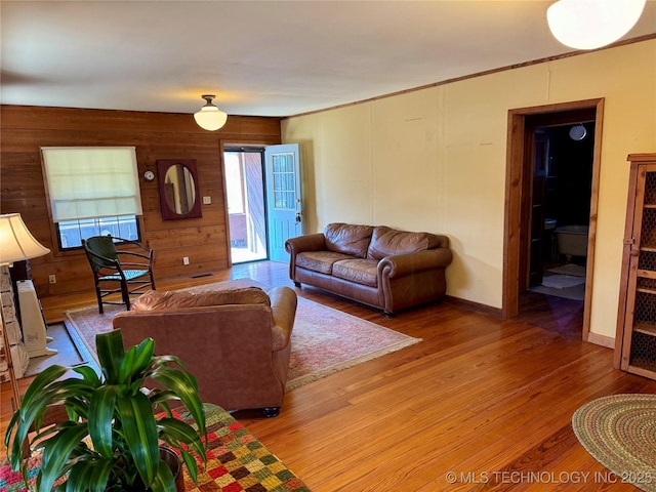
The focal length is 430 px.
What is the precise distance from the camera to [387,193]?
217 inches

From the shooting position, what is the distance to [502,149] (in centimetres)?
414

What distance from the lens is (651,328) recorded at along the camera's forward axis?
303 cm

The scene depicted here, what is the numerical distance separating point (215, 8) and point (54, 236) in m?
4.47

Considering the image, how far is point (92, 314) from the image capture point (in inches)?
192

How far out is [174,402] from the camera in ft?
5.85

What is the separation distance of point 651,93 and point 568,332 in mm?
2071

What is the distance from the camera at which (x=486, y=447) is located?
2342 millimetres

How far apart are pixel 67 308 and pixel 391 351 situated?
13.0ft

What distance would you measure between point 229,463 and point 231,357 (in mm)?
1275

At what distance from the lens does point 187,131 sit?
637 cm

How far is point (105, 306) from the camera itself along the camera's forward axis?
512 centimetres

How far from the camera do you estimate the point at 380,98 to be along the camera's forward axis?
17.7 ft

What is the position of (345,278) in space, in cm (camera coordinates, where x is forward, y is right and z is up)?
(491, 21, -37)

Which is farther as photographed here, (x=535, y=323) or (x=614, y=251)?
(x=535, y=323)

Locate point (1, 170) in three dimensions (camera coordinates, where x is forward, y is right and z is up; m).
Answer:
(5.14, -3.93, 0.91)

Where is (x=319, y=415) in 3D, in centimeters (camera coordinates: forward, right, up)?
(269, -6, -107)

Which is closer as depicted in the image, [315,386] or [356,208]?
[315,386]

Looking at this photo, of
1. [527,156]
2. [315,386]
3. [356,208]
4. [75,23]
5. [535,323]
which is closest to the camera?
[75,23]

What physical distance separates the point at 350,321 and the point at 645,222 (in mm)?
2609

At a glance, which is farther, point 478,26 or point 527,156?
point 527,156

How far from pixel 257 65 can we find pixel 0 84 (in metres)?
2.52

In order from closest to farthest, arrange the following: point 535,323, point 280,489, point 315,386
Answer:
point 280,489 < point 315,386 < point 535,323
